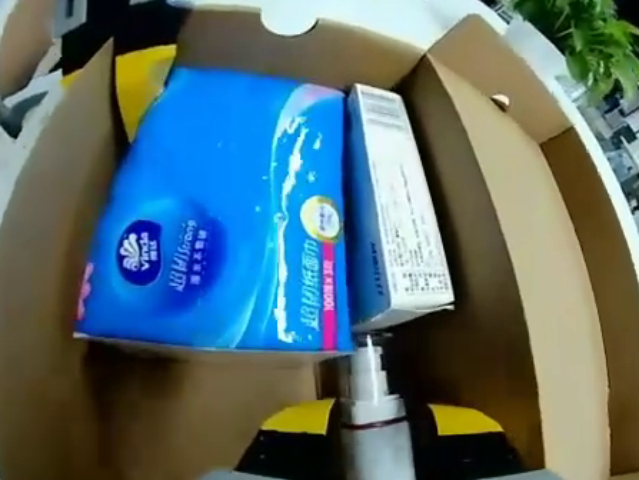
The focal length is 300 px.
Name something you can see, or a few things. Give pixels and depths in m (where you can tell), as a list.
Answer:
- white rectangular carton [392, 213]: 0.112 m
- open brown cardboard shoe box [47, 349]

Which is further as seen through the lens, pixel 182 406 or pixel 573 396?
pixel 182 406

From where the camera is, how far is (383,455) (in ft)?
0.330

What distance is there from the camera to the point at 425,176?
13.2 cm

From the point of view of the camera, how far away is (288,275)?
0.096 meters

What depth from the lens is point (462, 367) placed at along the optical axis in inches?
3.79

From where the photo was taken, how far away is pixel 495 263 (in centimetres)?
9.2

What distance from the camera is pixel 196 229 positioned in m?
0.092

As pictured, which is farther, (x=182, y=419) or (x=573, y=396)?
(x=182, y=419)

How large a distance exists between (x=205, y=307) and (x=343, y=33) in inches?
5.39

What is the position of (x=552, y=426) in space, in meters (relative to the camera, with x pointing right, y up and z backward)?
(0.077, -0.063, -0.064)

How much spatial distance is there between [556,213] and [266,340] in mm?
184

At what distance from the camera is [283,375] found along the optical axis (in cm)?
13.5

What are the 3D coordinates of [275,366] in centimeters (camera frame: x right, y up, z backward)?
(-2.2, -5.7, -13.0)

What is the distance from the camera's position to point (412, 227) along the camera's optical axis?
112mm

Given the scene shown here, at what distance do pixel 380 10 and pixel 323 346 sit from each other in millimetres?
530

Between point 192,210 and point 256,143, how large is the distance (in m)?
0.039
